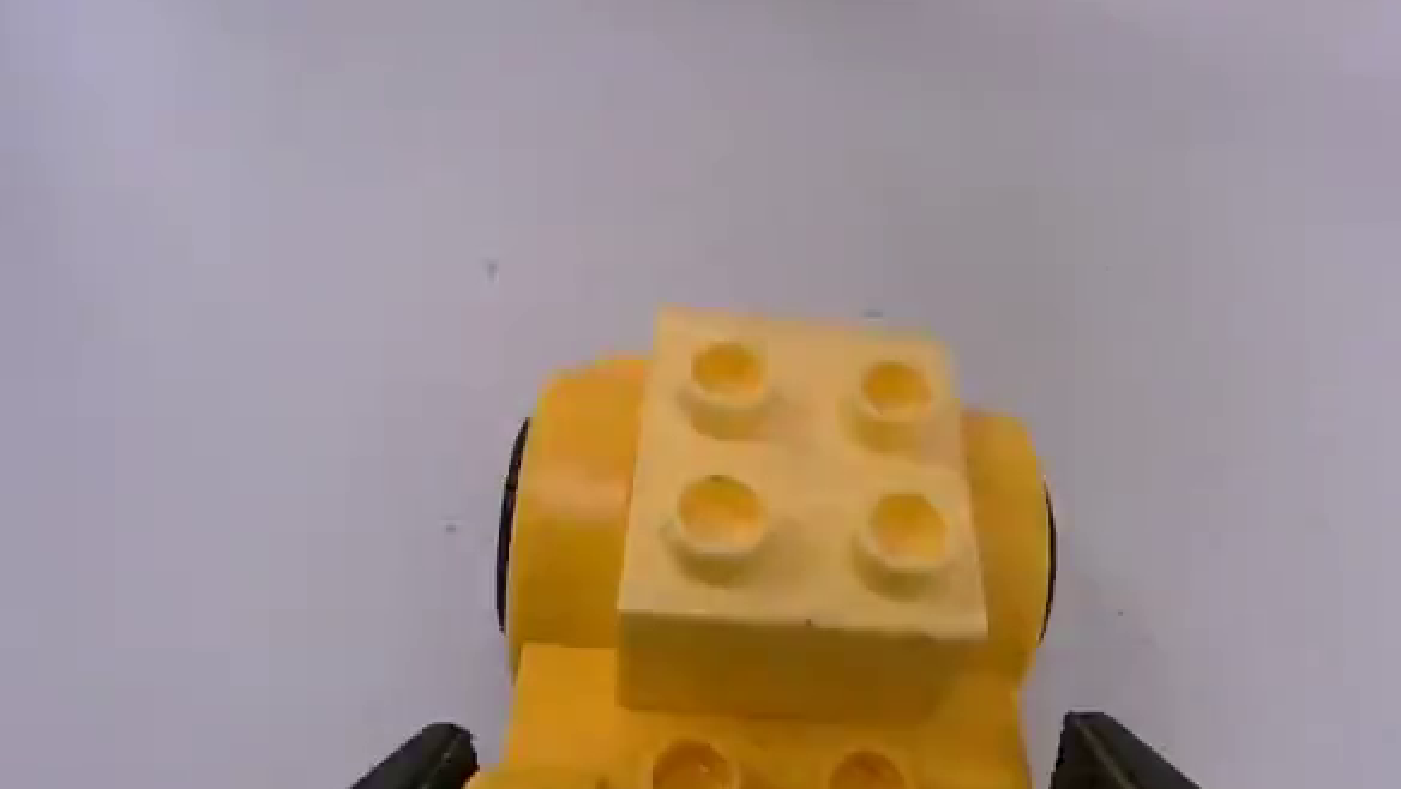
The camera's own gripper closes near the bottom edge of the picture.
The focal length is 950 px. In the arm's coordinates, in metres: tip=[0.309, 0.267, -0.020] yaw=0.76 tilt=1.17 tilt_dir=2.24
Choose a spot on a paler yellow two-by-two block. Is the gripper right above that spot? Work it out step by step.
Paler yellow two-by-two block: pixel (804, 653)
Spot straight below the gripper: (777, 773)
Gap right in the image ~ -0.001 m
Gap up in the image ~ 0.005 m
Image right, in the arm's axes = (cos(yaw), sin(yaw)) = (cos(0.76), sin(0.76)) = (0.725, 0.689)
Image up, in the arm's axes = (-sin(yaw), cos(yaw)) = (-0.689, 0.725)
Move = gap right * image right + gap up * image up = -0.001 * (0.725, 0.689) + 0.005 * (-0.689, 0.725) = (-0.004, 0.003) m
Goal = tip + move = (0.309, 0.267) + (-0.004, 0.003) = (0.305, 0.270) m
Length of the move = sqrt((-0.004)**2 + 0.003**2) = 0.005 m
Lined up (within 0.02 m)? 0.005 < 0.02, so yes
